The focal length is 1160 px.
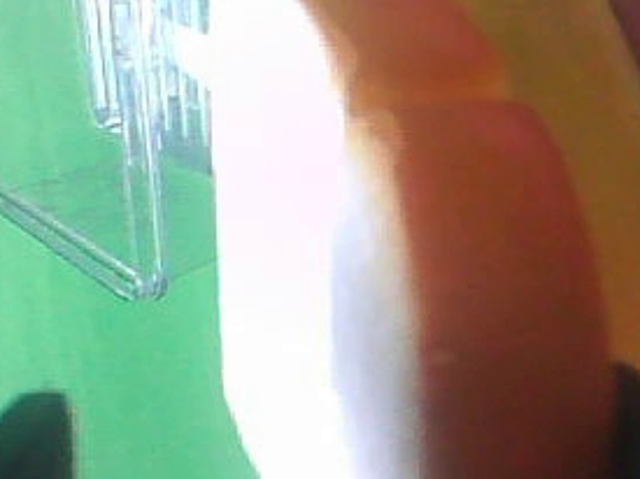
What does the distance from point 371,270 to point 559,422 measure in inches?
0.85

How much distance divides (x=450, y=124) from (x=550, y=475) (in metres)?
0.033

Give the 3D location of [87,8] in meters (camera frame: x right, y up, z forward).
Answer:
(-0.076, 0.075, 0.374)

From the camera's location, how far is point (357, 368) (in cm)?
11.0

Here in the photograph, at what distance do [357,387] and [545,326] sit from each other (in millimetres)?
18

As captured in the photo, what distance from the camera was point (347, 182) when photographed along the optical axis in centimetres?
11.2

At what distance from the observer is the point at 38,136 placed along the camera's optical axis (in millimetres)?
400

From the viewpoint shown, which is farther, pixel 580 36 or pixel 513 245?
pixel 580 36

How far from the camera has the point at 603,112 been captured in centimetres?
16.0

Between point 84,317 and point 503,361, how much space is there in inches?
14.34

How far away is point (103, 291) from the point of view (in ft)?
1.414

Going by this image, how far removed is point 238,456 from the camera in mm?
376

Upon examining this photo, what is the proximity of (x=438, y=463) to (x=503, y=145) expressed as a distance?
3.0cm

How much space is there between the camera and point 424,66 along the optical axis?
0.117 metres

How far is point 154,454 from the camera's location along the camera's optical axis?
43.1 cm

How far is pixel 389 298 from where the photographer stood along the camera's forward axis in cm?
10.6

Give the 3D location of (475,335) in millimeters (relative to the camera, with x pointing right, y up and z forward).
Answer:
(14, -9, 105)

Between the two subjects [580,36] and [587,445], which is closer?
[587,445]

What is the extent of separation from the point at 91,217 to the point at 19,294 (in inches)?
7.97

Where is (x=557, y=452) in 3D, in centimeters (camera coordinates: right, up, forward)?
(2.1, -1.9, 10.7)
